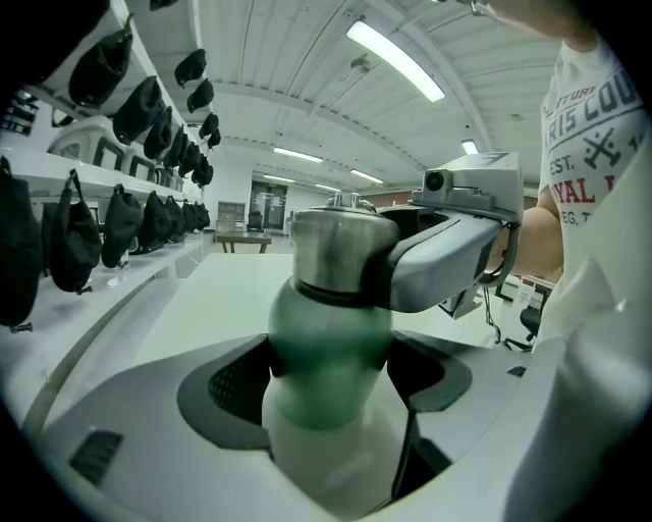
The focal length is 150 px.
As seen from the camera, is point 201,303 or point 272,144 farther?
point 272,144

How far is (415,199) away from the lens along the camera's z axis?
5.26 inches

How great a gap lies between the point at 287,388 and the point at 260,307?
0.150 meters

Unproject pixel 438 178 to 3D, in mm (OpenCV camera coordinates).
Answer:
(94, -67, 106)

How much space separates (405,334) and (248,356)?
0.332 feet

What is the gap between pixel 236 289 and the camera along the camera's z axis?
0.838 feet

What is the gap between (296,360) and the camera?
0.077 metres

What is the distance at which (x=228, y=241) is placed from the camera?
154.8 cm

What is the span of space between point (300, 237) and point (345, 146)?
13.711 ft

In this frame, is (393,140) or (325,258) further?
(393,140)

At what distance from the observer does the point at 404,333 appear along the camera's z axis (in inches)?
3.71

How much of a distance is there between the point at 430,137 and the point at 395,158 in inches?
49.04

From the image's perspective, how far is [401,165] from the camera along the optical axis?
3597mm

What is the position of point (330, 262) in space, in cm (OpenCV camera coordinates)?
(0.1, 0.2, 6.9)

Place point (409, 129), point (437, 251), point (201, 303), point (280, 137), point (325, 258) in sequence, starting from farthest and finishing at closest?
point (280, 137), point (409, 129), point (201, 303), point (325, 258), point (437, 251)

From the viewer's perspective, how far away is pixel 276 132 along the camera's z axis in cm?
282.7

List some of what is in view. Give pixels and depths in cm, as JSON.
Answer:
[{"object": "bottle", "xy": [328, 336], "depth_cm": 7.2}]

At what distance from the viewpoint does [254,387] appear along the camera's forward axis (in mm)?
76
